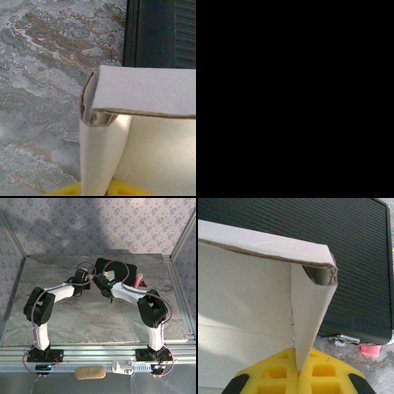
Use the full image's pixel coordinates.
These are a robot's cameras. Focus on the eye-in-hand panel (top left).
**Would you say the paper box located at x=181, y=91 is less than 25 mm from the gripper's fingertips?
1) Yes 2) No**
2) No

